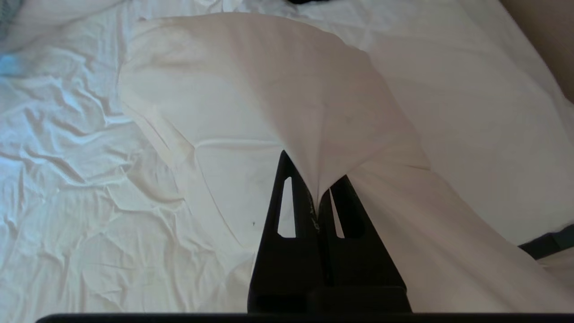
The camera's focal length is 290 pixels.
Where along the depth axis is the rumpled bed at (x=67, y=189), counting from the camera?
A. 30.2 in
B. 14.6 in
A
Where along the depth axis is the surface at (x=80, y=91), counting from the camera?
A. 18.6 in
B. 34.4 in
B
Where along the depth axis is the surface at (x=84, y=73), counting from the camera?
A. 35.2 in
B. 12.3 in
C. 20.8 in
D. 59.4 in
A
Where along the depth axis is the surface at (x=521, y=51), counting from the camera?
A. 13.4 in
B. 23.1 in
B
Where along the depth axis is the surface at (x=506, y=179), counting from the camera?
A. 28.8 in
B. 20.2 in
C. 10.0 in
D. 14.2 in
B
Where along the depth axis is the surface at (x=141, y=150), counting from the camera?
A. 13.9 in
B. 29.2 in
B
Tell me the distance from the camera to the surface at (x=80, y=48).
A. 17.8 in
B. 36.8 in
B
